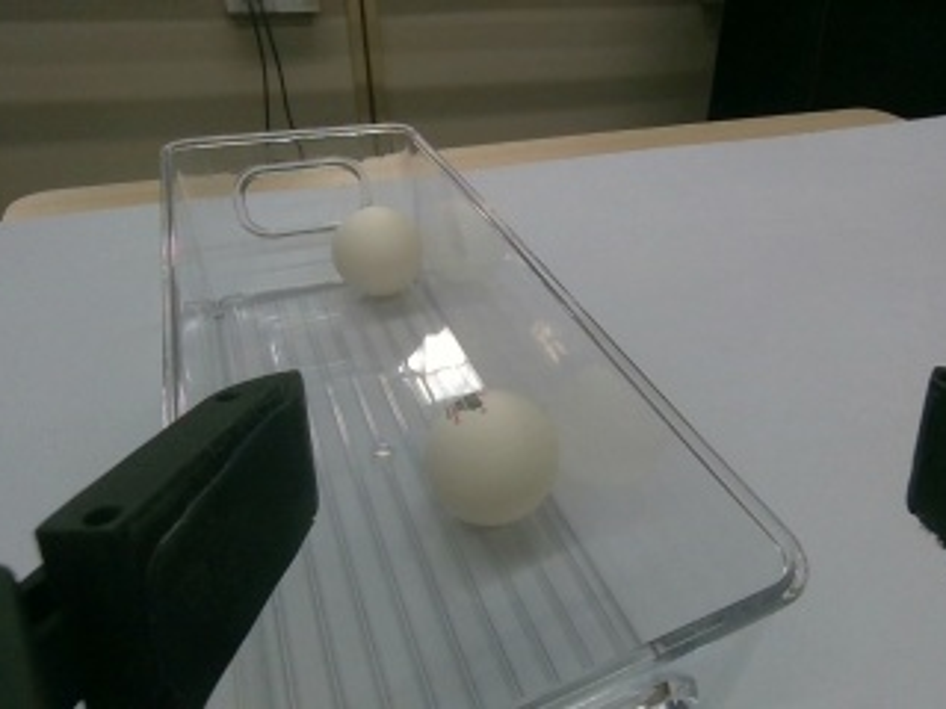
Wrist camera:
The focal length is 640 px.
I need the width of the egg @ <492, 447>.
[A] 38mm
[B] 82mm
Answer: [A]
If I drew a straight line from the tray @ <436, 612> to the egg @ <492, 447>, how long would it be?
[A] 153mm
[B] 50mm
[C] 88mm
Answer: [B]
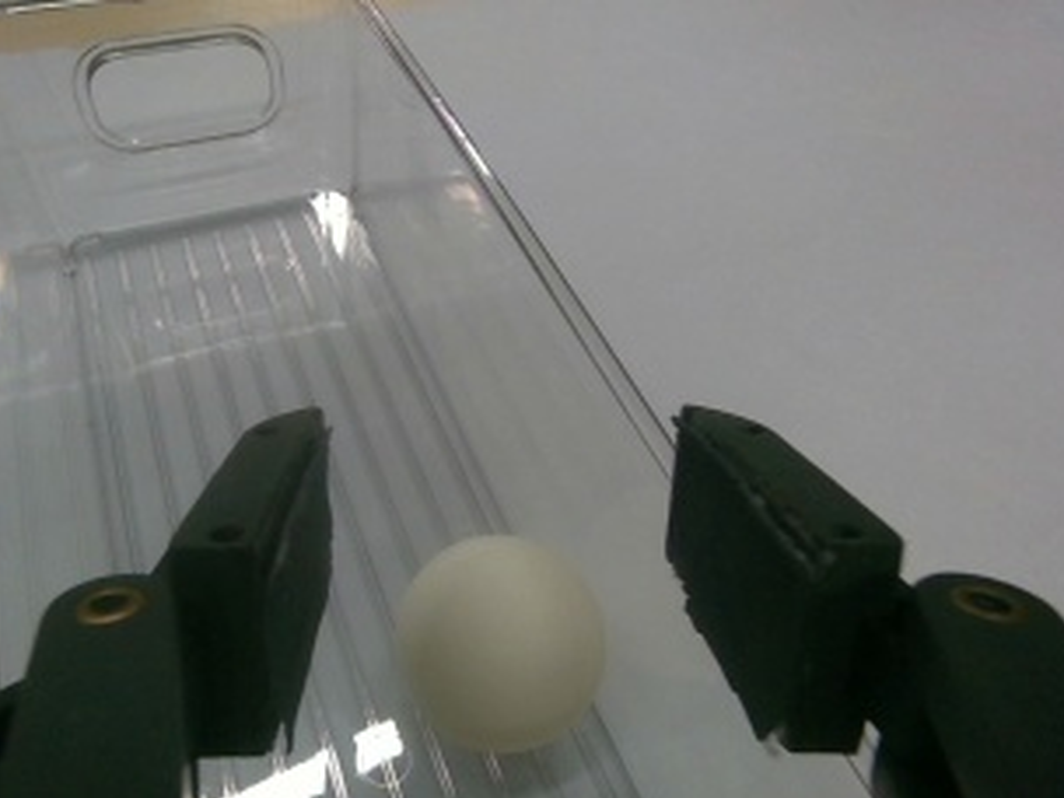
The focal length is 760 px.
I need the width of the white ball.
[A] 75mm
[B] 38mm
Answer: [B]
If I drew a straight line from the tray @ <250, 253> to the white ball @ <502, 642>, how long would it be?
[A] 359mm
[B] 236mm
[C] 156mm
Answer: [C]
